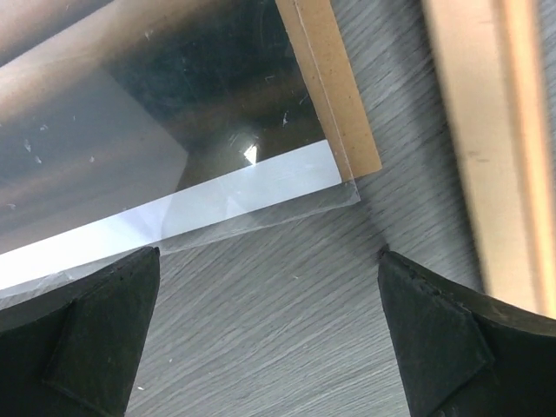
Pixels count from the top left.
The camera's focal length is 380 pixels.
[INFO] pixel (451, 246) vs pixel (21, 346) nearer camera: pixel (21, 346)
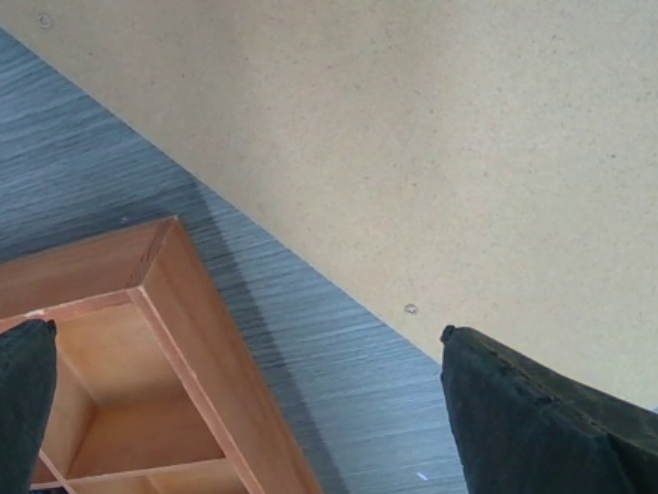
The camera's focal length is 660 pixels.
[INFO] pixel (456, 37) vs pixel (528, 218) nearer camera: pixel (456, 37)
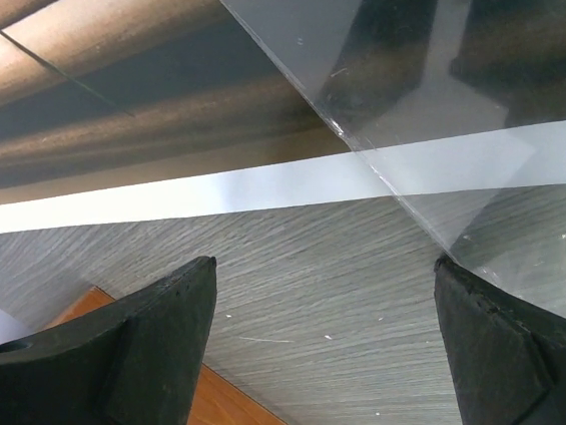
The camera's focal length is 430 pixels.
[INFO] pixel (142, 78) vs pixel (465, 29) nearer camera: pixel (465, 29)
